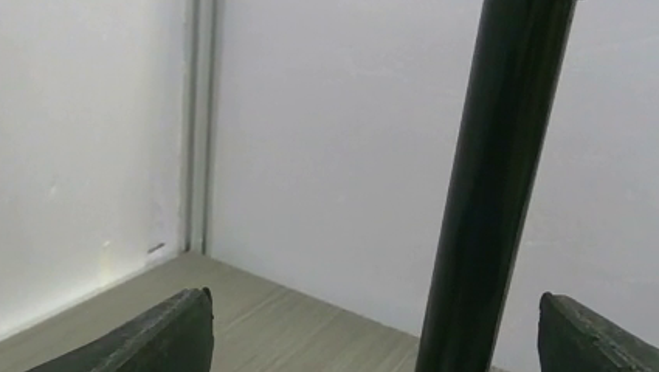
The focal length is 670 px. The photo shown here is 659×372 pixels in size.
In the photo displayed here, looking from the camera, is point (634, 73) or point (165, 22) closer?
point (634, 73)

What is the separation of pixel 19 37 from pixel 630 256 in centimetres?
59.5

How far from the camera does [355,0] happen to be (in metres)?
0.705

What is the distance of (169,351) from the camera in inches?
4.79

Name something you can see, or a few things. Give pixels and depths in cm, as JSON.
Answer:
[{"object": "tripod pole", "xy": [489, 197], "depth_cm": 14.4}]

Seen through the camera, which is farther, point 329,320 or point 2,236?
point 329,320

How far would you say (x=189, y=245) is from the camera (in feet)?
2.878

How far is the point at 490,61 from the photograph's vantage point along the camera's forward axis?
0.137 metres

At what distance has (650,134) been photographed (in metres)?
0.589

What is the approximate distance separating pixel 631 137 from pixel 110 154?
0.532 meters

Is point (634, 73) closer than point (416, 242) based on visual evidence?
Yes

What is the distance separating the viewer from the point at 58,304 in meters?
0.710

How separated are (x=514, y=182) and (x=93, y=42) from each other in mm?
629

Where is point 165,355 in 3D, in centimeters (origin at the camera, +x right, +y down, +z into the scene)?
(-2.9, 3.0, 11.9)

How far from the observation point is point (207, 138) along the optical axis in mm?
839

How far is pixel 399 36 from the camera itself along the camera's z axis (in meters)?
0.690

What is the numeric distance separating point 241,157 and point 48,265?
24.5cm

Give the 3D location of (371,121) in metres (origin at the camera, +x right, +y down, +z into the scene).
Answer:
(0.046, -0.068, 0.726)
